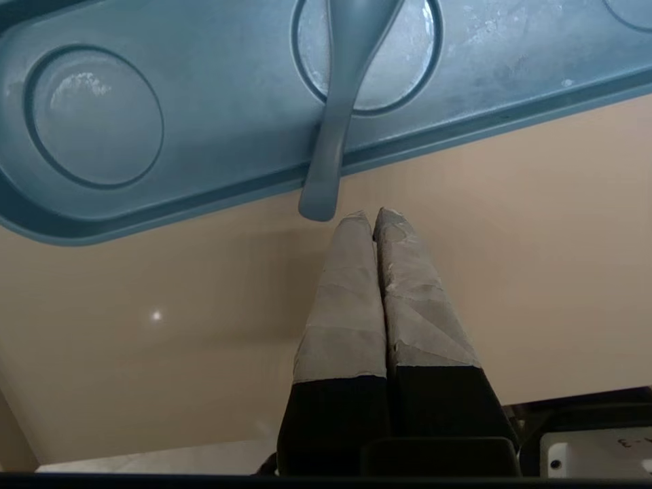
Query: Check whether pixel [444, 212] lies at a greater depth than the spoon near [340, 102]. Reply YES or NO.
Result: YES
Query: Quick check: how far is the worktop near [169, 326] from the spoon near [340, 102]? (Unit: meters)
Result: 0.185 m
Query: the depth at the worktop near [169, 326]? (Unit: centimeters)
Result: 29.7 cm
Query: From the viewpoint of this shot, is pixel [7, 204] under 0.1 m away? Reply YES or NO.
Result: NO
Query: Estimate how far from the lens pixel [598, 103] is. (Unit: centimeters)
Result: 20.6 cm
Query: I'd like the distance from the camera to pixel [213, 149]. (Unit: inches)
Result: 9.1 in
